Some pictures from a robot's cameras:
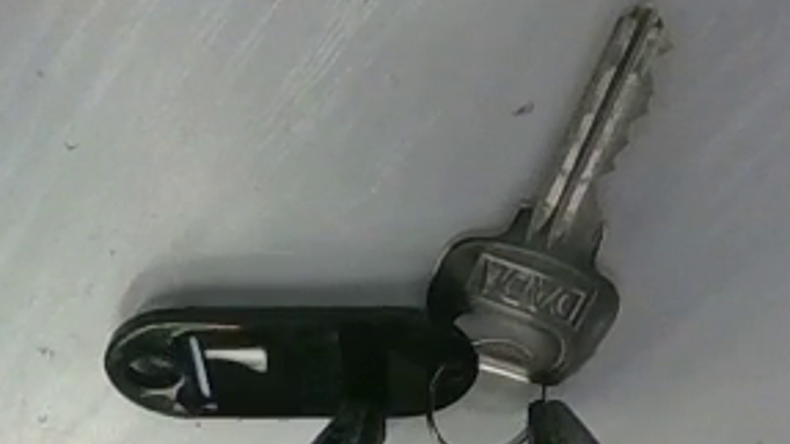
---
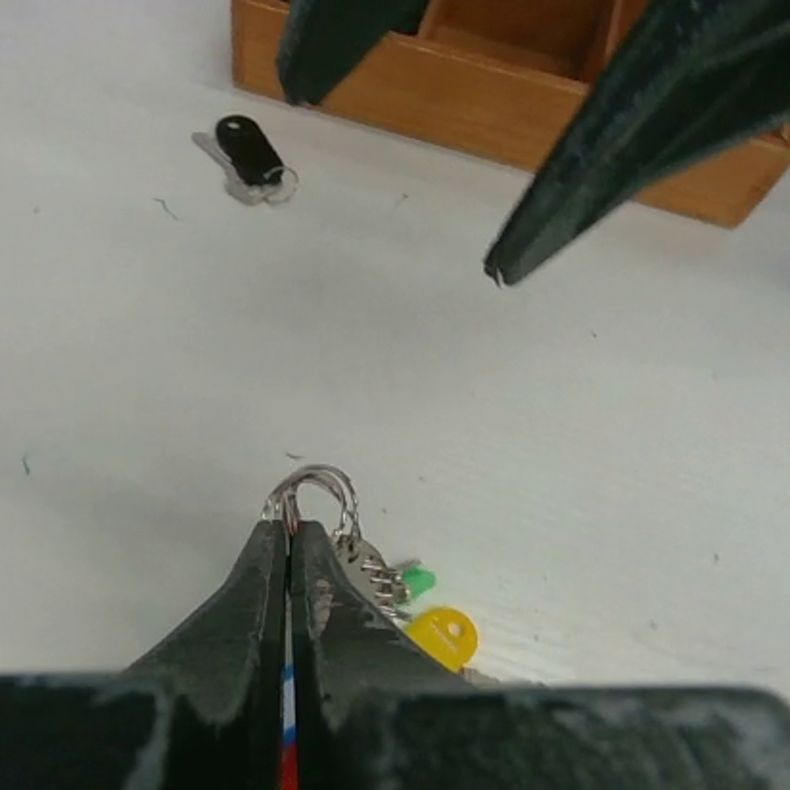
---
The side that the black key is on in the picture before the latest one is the left.
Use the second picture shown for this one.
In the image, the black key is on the left.
